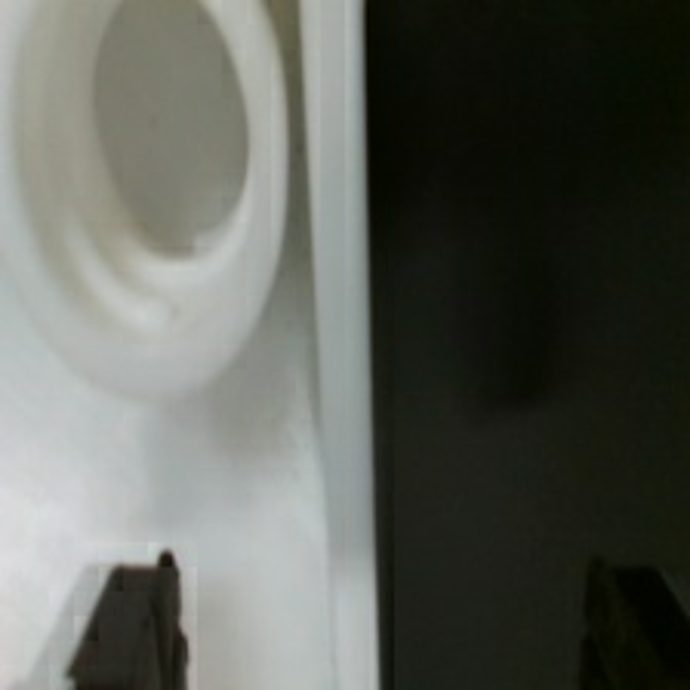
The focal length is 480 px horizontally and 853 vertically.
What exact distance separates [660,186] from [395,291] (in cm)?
5.1

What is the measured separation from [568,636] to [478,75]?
0.247ft

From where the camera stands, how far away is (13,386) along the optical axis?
8.2cm

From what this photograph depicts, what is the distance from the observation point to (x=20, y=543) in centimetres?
9.0

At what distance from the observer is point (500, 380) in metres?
0.10

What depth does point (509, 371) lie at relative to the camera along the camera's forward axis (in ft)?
0.31

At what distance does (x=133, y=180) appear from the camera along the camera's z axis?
78mm

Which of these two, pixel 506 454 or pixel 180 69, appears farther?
pixel 506 454

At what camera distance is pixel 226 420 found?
0.286 feet

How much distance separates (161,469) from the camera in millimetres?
88

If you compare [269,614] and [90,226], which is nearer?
[90,226]

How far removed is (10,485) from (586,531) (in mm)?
114

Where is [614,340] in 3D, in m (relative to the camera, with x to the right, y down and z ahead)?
(0.052, 0.000, 0.097)

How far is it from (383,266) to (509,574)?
5.0 cm

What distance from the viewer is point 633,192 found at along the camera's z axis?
0.09 m

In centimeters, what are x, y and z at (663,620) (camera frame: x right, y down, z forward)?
(4.5, 2.3, 7.0)

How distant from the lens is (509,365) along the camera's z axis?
0.10m

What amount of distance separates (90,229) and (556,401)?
0.282 ft

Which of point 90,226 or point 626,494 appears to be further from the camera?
point 626,494

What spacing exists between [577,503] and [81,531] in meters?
0.10

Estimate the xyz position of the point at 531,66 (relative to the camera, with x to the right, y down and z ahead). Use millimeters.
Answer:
(31, -26, 83)
